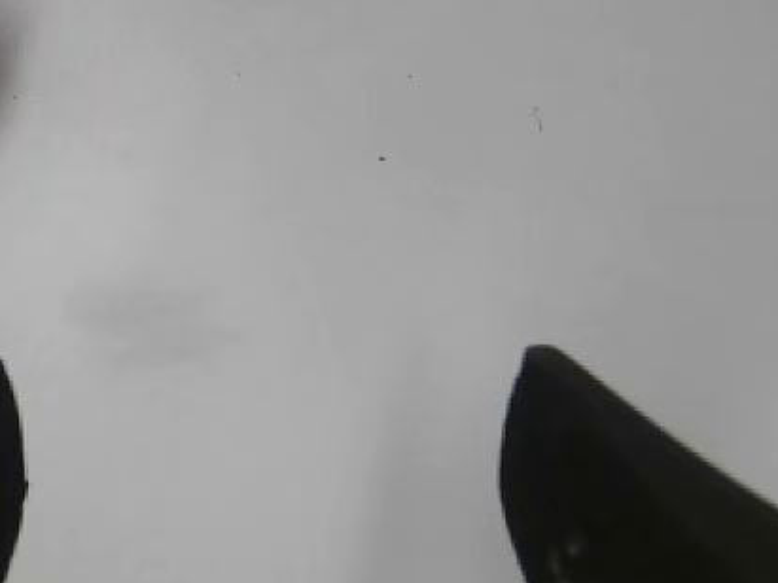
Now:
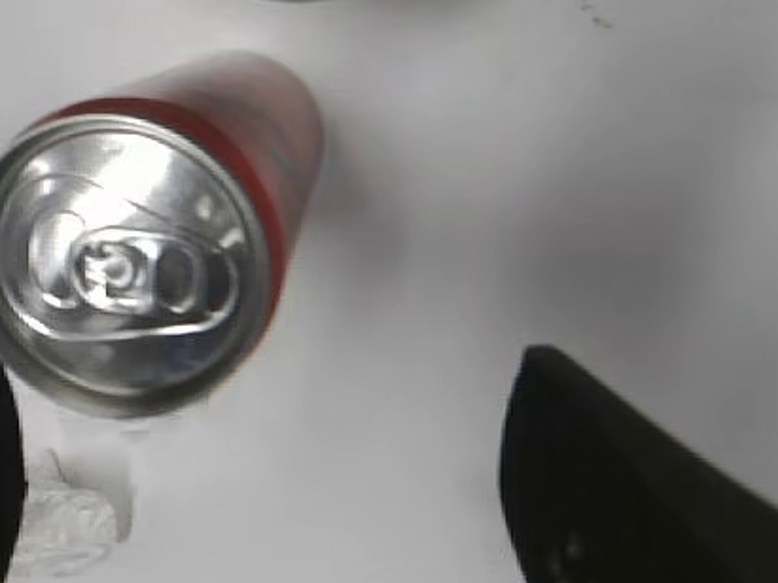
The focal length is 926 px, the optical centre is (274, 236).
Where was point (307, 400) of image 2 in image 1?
out of view
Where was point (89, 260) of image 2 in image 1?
out of view
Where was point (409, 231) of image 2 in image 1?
[21, 83]
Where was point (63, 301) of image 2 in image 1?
out of view
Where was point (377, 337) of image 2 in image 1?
out of view
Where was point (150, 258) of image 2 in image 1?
out of view
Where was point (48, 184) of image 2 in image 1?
out of view
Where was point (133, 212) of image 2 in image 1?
out of view
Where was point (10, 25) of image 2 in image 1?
out of view
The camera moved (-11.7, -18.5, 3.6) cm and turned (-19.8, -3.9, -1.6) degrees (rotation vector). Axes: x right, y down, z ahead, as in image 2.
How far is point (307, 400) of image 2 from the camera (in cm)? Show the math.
Same point in image 1: out of view, so can't triangulate
Depth by eye ≈ 31.7 cm
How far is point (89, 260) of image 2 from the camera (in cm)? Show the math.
Same point in image 1: out of view, so can't triangulate
Depth by eye ≈ 15.8 cm
